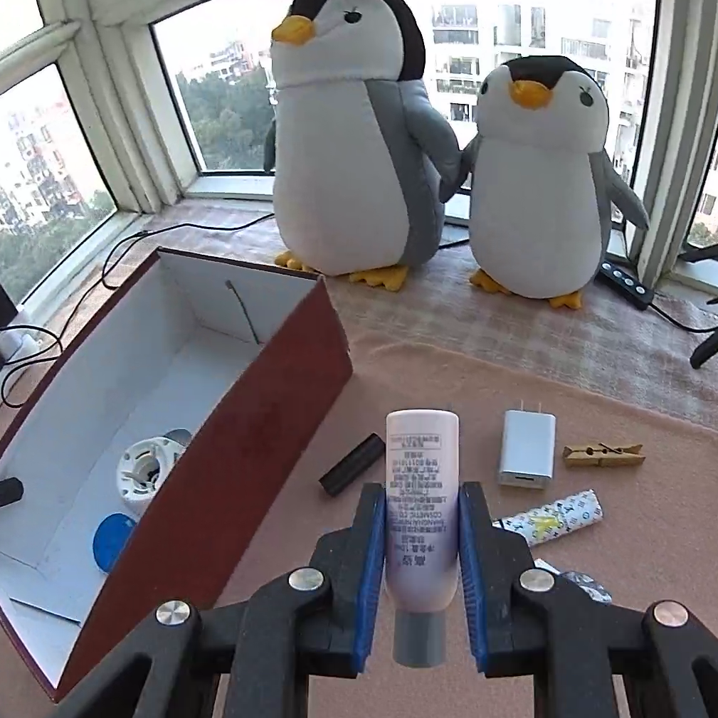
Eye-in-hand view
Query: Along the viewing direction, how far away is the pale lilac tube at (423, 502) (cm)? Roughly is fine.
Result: About 11 cm.
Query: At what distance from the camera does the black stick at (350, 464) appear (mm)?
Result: Estimated at 294 mm.
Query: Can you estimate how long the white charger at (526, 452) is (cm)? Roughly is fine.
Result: I'd say 5 cm.
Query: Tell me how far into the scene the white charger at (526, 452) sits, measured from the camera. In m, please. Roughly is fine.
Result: I'd estimate 0.28 m.
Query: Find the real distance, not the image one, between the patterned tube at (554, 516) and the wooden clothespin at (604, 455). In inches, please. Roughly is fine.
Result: 2 in
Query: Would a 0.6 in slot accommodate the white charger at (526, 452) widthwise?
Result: Nope.
